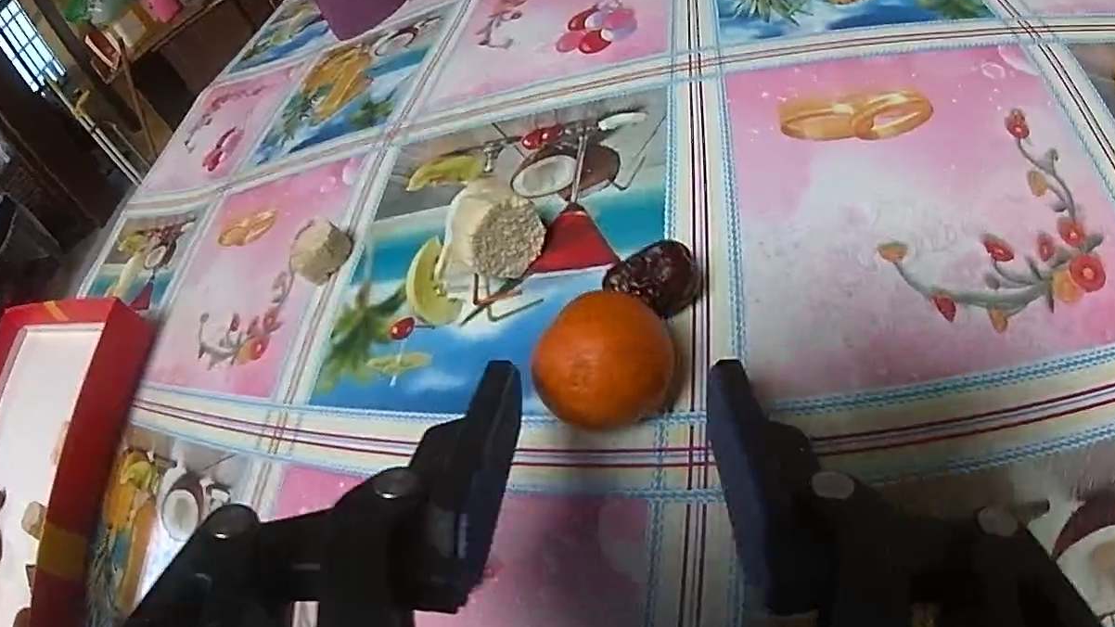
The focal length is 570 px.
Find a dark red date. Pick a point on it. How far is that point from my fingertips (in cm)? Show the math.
Where the fingertips would meet: at (615, 392), depth ≈ 12.9 cm
Dark red date: at (655, 275), depth ≈ 14.2 cm
Ahead = object depth - fingertip depth = 14.2 - 12.9 = 1.3 cm
Right of the fingertips ≈ 1.0 cm
Down from the fingertips ≈ -2.6 cm
Straight-line distance = sqrt(ahead^2 + right^2 + down^2) = sqrt(1.3^2 + 1.0^2 + (-2.6)^2) = 3.1 cm
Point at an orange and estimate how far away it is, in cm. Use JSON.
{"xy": [604, 362], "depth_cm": 11.6}
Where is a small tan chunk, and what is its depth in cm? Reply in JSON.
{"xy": [323, 252], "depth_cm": 20.2}
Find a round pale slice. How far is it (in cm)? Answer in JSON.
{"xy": [508, 238], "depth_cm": 16.9}
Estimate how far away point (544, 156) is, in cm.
20.9
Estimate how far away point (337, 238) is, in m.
0.207
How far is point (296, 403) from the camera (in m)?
0.172
